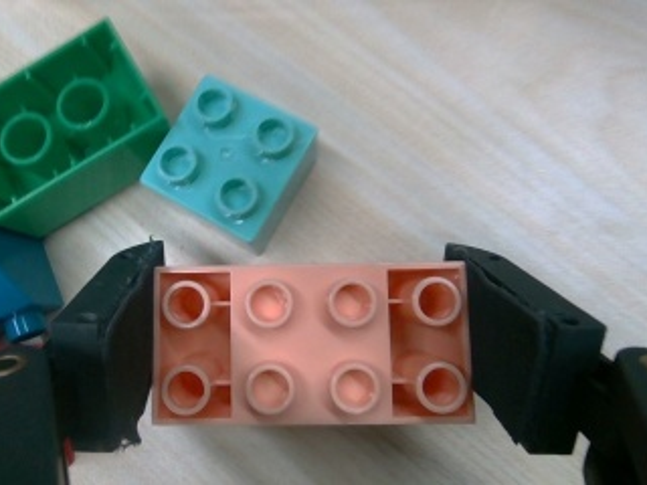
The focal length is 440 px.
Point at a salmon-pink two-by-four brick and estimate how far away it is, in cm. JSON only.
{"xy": [314, 350], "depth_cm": 8.0}
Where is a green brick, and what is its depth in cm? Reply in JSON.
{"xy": [55, 126], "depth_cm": 10.8}
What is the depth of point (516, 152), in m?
0.116
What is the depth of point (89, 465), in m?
0.112
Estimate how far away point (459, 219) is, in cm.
11.4
